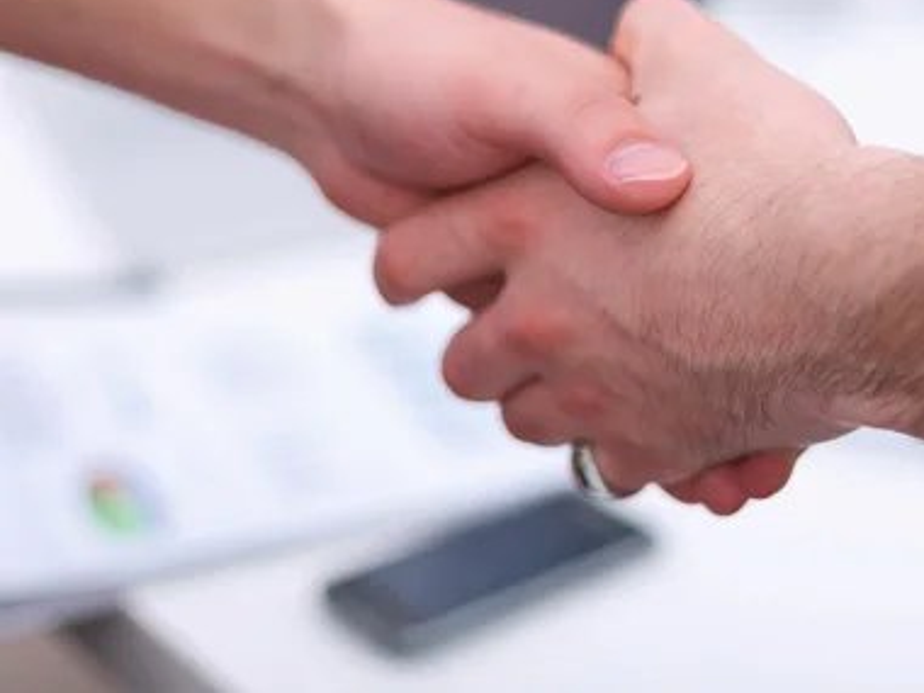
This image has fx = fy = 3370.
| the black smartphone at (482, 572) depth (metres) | 1.40 |
